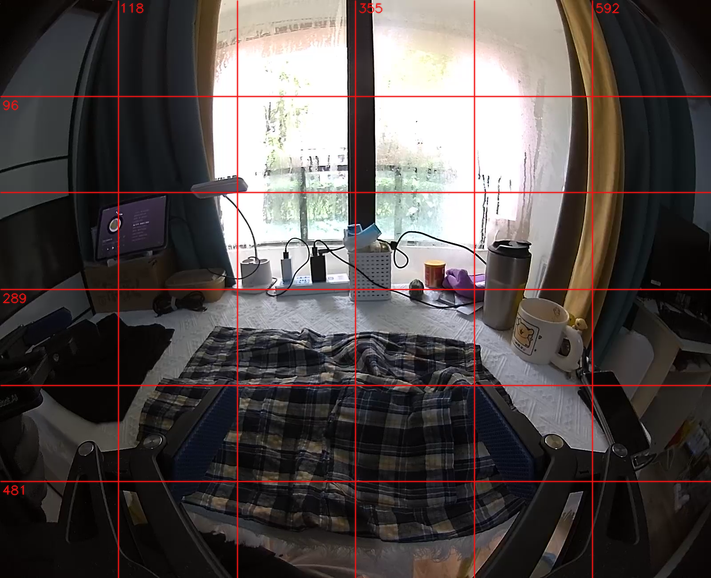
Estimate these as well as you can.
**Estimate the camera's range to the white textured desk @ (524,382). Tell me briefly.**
339 millimetres, roughly.

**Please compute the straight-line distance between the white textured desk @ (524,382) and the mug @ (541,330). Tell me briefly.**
83 millimetres

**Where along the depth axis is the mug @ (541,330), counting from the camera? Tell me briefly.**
351 millimetres from the camera.

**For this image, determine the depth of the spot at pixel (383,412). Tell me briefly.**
Looks like 260 millimetres.

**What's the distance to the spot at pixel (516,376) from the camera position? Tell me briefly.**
About 355 millimetres from the camera.

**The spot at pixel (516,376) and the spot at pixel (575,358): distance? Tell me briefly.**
Looks like 104 millimetres.

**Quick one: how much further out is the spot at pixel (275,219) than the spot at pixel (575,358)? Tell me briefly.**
I'd say 423 millimetres.

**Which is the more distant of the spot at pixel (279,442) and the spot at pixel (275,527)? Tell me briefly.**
the spot at pixel (279,442)

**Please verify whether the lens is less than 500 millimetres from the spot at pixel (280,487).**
yes

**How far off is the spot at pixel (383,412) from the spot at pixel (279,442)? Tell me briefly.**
I get 117 millimetres.

